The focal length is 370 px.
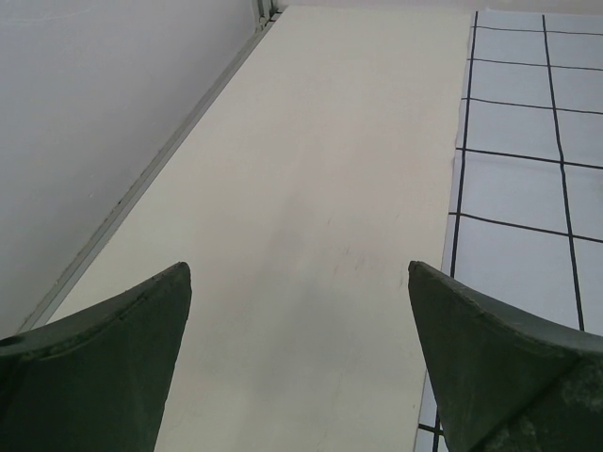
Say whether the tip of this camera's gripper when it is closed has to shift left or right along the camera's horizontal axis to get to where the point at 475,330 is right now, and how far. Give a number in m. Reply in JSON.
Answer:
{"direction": "right", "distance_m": 0.046}

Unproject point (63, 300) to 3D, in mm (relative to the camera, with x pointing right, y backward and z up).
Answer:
(-191, -288, -59)

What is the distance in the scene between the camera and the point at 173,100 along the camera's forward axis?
468 mm

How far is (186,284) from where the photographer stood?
5.62 inches

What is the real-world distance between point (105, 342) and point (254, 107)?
0.369 meters

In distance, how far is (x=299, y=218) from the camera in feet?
1.028

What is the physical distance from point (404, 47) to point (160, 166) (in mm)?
334

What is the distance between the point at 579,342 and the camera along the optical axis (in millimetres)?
70

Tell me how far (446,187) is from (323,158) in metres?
0.116

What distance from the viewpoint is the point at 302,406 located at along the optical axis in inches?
8.85

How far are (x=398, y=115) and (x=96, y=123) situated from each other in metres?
0.309

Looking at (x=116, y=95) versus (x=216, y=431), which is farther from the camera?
(x=116, y=95)

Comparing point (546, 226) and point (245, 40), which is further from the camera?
point (245, 40)

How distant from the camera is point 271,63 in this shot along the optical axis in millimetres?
472

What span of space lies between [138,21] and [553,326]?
453 mm

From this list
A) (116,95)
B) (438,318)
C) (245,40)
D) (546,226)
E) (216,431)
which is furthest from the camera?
(245,40)

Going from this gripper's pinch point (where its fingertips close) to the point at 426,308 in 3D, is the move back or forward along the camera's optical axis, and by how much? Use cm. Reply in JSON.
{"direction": "back", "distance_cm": 2.0}

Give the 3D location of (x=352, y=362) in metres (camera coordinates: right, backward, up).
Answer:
(0.032, -0.238, -0.088)

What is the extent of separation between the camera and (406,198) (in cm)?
31.6

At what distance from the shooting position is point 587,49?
16.72 inches

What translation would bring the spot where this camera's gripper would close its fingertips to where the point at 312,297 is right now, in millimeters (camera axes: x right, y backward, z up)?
(8, -119, -33)

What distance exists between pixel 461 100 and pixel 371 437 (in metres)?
0.339

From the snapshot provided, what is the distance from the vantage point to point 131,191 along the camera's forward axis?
0.423m

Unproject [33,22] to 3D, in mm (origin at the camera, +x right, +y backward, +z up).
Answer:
(-217, -291, 164)

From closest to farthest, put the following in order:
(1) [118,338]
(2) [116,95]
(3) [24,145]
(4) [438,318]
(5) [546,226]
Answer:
1. (1) [118,338]
2. (4) [438,318]
3. (5) [546,226]
4. (3) [24,145]
5. (2) [116,95]

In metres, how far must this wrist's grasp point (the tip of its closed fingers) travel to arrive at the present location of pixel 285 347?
0.118

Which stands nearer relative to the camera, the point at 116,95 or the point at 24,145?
the point at 24,145
